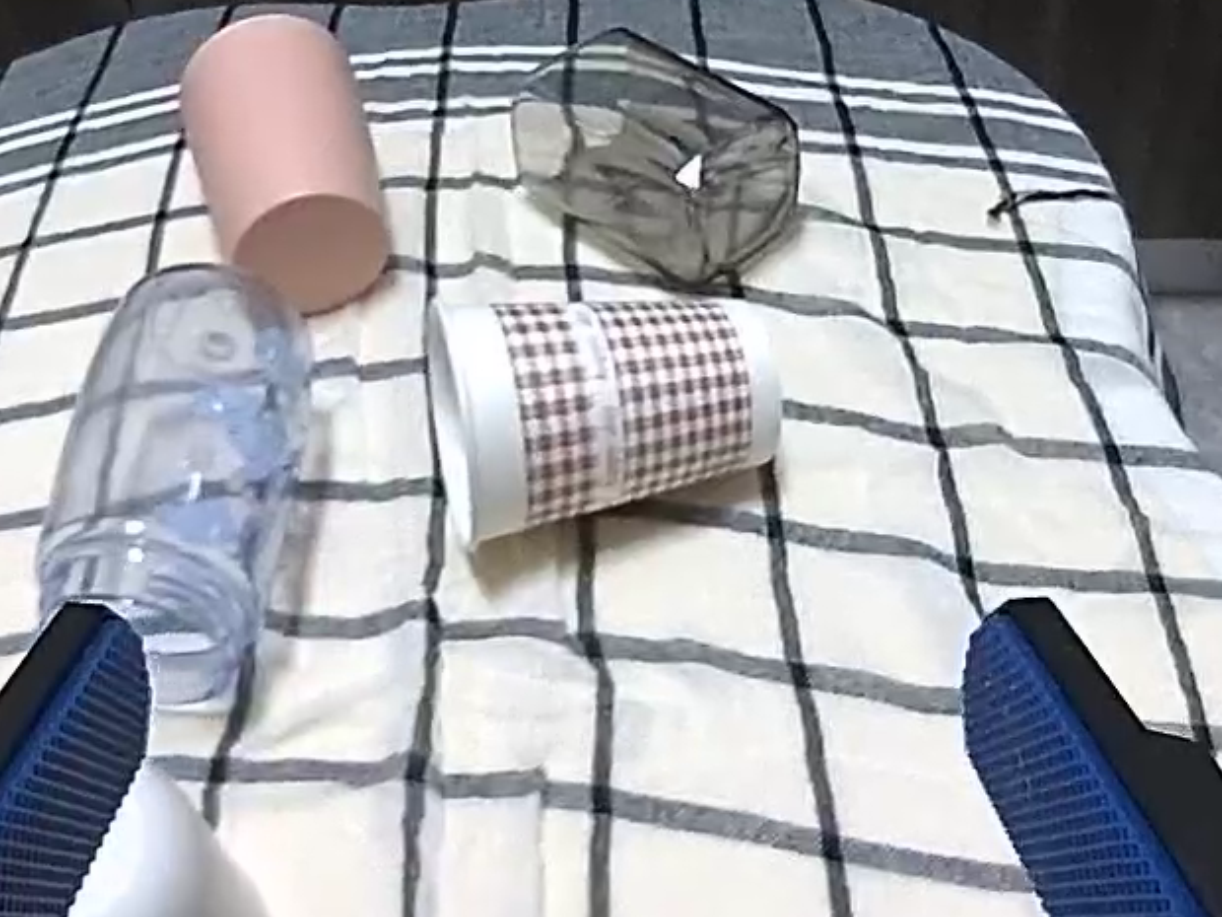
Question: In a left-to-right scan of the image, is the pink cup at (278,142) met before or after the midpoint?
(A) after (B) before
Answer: (B) before

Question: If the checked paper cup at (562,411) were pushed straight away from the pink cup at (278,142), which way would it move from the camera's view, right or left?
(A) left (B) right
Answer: (B) right

